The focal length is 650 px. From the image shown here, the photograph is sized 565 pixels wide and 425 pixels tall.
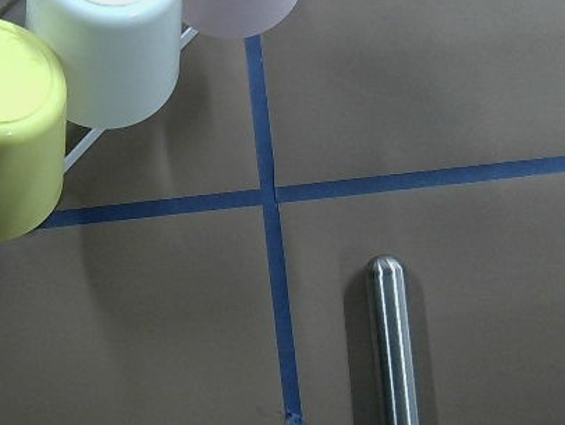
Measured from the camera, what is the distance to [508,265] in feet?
1.299

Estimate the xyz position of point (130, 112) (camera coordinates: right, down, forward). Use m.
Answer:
(-0.070, -0.046, 0.294)

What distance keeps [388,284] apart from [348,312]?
0.031m

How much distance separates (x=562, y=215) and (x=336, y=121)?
0.146 metres

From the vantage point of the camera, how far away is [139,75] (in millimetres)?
273

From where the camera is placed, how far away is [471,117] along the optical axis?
15.81 inches

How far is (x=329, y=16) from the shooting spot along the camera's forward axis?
40.1cm

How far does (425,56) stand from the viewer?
403 mm

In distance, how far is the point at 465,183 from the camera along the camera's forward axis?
0.398m

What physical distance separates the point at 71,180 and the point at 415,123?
0.691 ft

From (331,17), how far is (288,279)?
0.161 meters

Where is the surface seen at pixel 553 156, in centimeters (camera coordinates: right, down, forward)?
(16.2, -3.3, 40.3)

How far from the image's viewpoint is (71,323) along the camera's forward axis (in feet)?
1.239

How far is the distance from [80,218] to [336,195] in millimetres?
155

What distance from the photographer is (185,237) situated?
386mm

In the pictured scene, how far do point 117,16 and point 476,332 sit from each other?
0.273m

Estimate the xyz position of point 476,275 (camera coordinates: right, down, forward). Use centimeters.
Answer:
(11.5, 3.7, 39.4)

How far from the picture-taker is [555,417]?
0.390m
